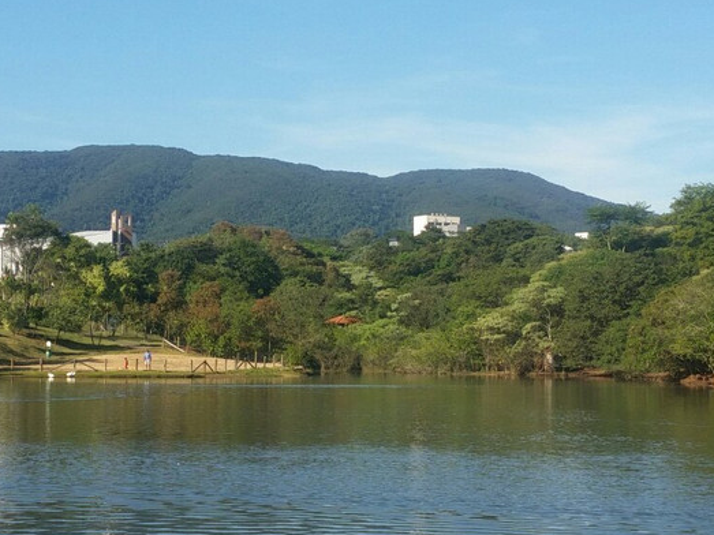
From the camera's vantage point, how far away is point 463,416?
55683mm

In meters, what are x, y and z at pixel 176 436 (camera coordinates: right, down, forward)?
(-6.28, 5.87, 43.49)

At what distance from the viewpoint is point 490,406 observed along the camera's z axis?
6503 cm

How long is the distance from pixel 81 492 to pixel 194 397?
44627 mm

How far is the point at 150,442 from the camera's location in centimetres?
4058

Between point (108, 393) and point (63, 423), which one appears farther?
point (108, 393)

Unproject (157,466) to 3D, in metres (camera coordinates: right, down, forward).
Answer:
(-5.32, 5.30, 33.28)

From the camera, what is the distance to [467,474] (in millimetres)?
32465

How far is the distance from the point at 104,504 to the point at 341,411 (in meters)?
33.8

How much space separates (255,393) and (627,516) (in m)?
54.8

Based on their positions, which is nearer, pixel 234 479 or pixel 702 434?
pixel 234 479

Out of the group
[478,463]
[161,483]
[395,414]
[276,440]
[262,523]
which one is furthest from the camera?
[395,414]

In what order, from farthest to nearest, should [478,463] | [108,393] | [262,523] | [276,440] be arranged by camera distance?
[108,393]
[276,440]
[478,463]
[262,523]

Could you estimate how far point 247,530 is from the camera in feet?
74.4

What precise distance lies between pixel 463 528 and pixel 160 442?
19104 mm

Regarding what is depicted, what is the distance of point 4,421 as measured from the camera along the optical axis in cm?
4950

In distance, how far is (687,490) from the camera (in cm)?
2933

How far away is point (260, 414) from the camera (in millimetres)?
56835

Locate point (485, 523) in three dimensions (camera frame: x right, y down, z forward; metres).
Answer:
(2.42, 4.86, 24.17)

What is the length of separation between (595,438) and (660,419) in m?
11.6

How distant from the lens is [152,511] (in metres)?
24.8

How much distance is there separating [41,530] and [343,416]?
33218 millimetres

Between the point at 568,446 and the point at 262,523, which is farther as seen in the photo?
the point at 568,446
